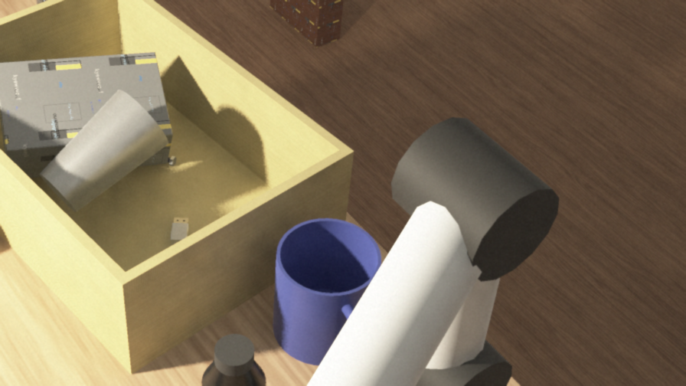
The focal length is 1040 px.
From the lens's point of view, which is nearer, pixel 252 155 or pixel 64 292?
pixel 64 292

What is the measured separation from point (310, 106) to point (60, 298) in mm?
1689

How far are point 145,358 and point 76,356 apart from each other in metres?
0.064

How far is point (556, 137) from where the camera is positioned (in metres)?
2.609

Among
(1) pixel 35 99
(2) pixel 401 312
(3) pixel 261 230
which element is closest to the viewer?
(2) pixel 401 312

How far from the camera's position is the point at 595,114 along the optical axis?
2689mm

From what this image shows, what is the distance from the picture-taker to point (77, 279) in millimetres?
909

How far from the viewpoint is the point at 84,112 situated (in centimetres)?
104.0

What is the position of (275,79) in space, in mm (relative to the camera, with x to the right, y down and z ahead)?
(-175, -294, 2687)

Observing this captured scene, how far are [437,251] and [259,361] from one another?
0.389 metres

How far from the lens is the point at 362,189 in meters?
2.414

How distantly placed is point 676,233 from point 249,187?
1.561 meters

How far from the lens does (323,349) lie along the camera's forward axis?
924 millimetres

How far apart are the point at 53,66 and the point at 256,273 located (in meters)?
0.308

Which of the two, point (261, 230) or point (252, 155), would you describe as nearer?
point (261, 230)

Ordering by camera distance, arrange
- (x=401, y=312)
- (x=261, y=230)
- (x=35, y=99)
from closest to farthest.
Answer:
(x=401, y=312)
(x=261, y=230)
(x=35, y=99)

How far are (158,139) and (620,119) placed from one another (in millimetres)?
1914

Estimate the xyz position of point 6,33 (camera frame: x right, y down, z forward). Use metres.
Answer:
(-0.351, -0.167, 1.083)

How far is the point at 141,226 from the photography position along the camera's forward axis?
1.043m

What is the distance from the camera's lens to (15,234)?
38.75 inches

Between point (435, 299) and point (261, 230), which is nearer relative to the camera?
point (435, 299)

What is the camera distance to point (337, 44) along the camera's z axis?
9.256 feet

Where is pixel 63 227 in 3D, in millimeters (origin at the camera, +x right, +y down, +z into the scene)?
(-235, 29, 876)
